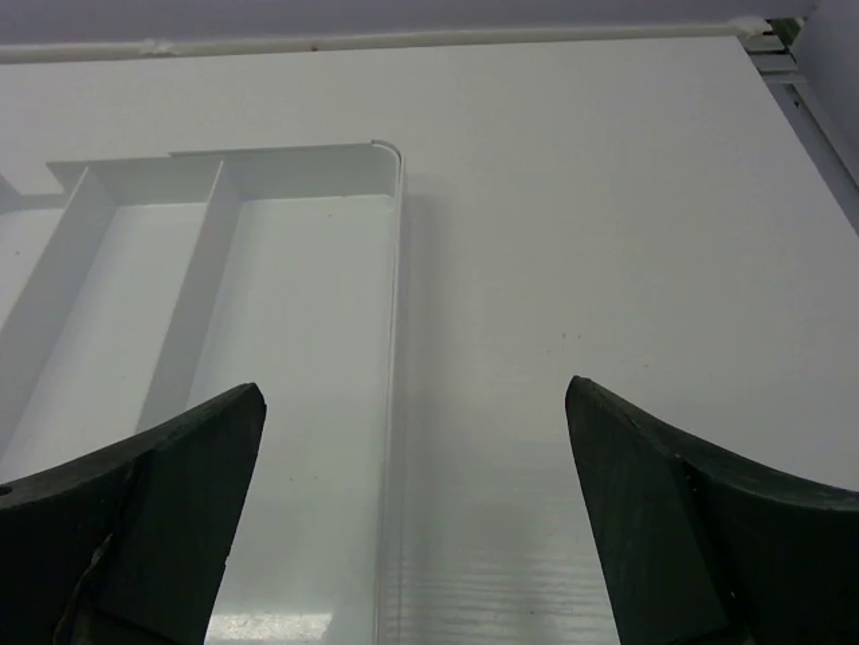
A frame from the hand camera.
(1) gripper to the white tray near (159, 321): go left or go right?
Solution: Pretty sure it's left.
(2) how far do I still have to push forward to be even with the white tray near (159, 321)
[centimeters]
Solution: Around 9.8 cm forward.
